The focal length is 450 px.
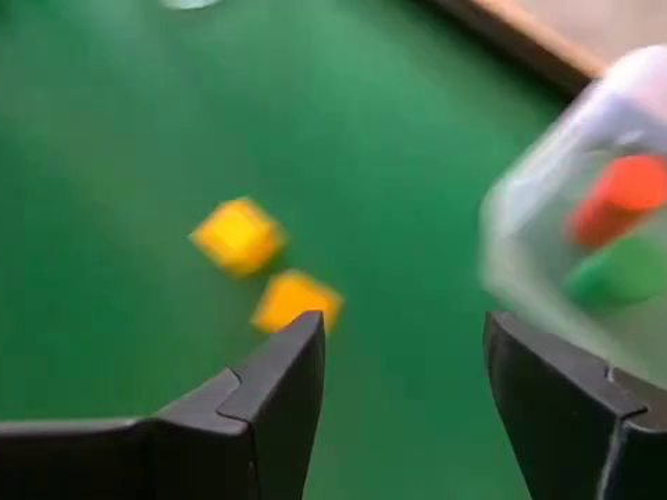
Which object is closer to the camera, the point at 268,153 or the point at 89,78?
the point at 268,153

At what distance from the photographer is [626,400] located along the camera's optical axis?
6.0 cm

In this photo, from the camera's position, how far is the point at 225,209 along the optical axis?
309 millimetres

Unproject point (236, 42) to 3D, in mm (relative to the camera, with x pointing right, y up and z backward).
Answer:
(-73, 159, -353)

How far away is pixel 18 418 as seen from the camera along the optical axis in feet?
0.927

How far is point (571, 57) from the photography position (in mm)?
306

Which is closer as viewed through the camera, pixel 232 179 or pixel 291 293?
pixel 291 293

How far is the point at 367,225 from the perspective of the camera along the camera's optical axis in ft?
0.959

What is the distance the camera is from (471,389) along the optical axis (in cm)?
25.2

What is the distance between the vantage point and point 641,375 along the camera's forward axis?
239 mm

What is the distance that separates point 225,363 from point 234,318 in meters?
0.027

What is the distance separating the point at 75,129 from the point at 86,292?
12.6 cm

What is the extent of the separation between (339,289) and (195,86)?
19.0 cm

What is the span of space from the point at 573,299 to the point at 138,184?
0.293 m

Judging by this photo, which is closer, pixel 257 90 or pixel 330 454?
pixel 330 454

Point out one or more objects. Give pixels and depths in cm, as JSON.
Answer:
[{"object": "green block", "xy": [620, 272], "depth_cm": 23.9}, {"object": "red block", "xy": [620, 195], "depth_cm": 20.6}]

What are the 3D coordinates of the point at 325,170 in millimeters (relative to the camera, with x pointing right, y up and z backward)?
(-4, 54, -309)

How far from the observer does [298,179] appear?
309 mm
